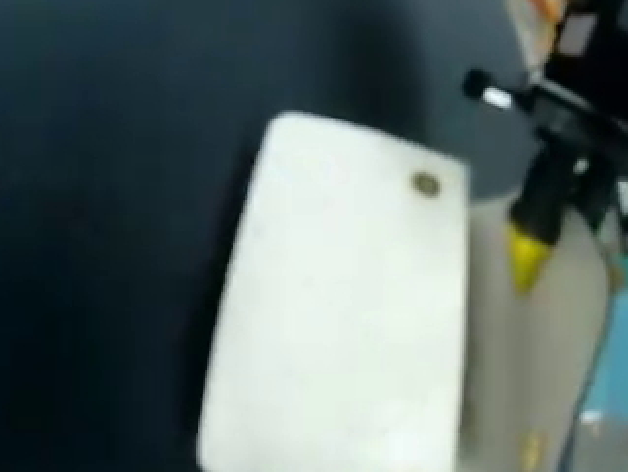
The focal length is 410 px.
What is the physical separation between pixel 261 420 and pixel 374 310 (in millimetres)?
78

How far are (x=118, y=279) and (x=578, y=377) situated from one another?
0.812ft

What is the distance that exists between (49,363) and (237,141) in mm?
186

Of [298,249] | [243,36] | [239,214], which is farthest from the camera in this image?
[243,36]

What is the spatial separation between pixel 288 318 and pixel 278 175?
0.08 meters

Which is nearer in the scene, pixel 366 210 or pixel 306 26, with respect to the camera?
pixel 366 210

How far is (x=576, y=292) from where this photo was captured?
17.4 centimetres

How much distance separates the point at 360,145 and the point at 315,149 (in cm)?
2.8

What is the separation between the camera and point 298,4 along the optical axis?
36.0cm

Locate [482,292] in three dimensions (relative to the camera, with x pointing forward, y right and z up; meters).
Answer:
(0.245, 0.105, -0.033)

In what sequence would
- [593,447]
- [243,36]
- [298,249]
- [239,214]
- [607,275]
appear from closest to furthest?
[607,275]
[298,249]
[239,214]
[243,36]
[593,447]

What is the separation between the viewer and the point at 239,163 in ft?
0.93

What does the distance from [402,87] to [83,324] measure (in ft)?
1.12

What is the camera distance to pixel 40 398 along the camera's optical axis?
181mm

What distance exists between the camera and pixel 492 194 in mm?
416

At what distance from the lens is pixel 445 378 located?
0.651 ft

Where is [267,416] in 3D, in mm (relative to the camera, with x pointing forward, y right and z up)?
(175, -23, -79)

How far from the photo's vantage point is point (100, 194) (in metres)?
0.23

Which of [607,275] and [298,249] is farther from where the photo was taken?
[298,249]

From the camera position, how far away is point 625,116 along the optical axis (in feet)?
0.49

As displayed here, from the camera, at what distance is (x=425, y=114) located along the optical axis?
39.7 cm

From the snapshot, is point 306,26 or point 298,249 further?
point 306,26

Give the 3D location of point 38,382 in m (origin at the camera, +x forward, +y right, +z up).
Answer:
(0.184, -0.156, -0.069)
